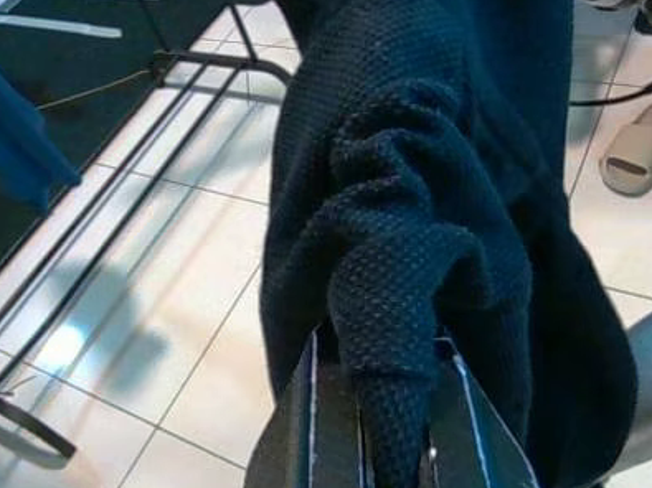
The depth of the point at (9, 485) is 108.6 cm.
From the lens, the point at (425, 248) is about 8.3 cm away.
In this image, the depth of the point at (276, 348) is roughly 10.6 cm.
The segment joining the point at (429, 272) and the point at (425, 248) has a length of 0.3 cm.
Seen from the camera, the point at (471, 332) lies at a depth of 10.2 cm.
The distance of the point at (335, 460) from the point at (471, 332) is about 4.1 cm.
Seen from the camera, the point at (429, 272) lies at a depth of 8.2 cm.
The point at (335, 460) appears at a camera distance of 6.9 cm.
